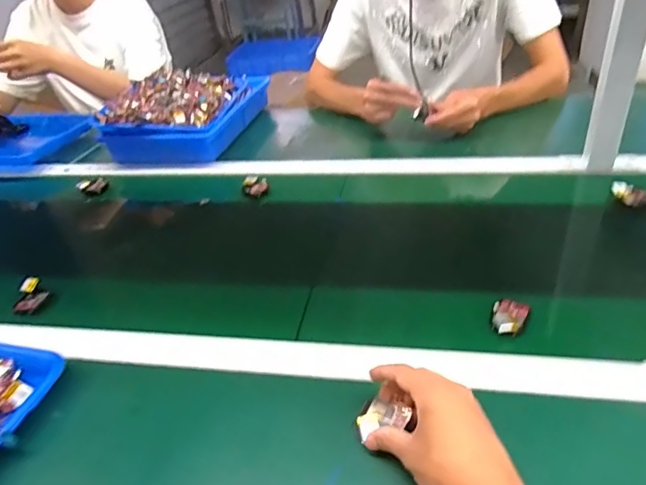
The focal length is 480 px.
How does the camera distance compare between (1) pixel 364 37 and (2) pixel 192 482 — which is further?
(1) pixel 364 37

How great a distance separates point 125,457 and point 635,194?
2.302 feet

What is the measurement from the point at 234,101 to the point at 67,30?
486mm

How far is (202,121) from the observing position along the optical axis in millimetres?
911

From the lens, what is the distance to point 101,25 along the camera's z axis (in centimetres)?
117.6

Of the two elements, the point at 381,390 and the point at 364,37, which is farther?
the point at 364,37

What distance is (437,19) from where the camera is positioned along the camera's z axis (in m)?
0.981

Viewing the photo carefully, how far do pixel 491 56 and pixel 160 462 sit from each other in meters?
1.004

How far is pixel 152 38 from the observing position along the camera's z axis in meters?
1.195

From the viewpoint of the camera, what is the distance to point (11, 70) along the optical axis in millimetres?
958

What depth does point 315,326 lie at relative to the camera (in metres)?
0.549

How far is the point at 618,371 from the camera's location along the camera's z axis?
44.1 cm

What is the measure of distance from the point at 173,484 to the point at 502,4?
1.008 m

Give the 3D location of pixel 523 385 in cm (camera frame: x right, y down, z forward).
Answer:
(19.1, 13.6, 44.3)

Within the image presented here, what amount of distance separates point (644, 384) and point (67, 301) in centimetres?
67.5

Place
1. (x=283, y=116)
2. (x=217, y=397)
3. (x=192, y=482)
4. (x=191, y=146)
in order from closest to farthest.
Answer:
1. (x=192, y=482)
2. (x=217, y=397)
3. (x=191, y=146)
4. (x=283, y=116)

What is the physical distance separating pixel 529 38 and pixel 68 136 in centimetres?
97.2

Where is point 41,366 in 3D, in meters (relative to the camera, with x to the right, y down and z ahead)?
(-0.292, 0.129, 0.513)

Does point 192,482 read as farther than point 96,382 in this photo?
No

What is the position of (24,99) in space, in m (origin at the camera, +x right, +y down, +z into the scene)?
(-0.781, -0.376, 1.298)

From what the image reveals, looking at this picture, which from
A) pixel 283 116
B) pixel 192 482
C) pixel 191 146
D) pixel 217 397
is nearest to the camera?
pixel 192 482

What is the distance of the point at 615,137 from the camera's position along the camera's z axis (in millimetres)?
694

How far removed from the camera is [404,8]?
0.984 meters
